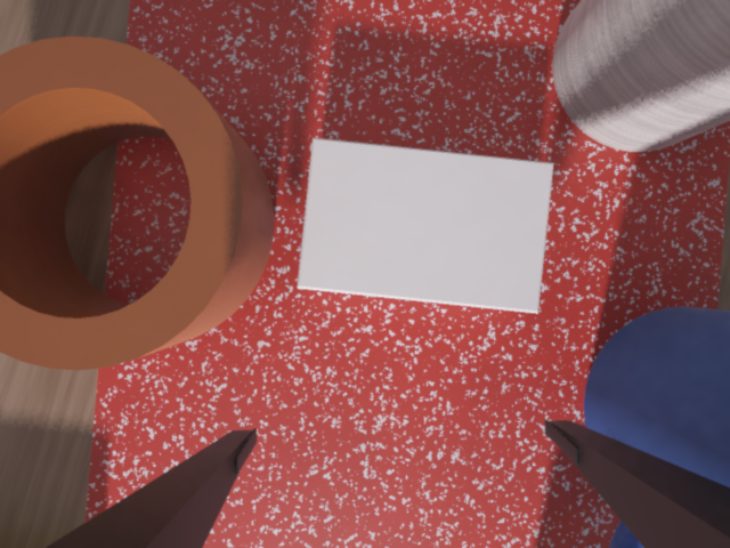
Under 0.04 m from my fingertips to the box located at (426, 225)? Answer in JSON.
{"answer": false}
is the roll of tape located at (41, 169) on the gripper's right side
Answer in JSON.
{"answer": false}
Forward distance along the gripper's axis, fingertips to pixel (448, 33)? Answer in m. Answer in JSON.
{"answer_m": 0.047}
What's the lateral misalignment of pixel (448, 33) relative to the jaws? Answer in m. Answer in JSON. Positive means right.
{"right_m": 0.025}
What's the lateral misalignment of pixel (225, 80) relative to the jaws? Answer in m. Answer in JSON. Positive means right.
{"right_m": -0.075}
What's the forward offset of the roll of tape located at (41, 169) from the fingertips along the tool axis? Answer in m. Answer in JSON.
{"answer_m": 0.025}
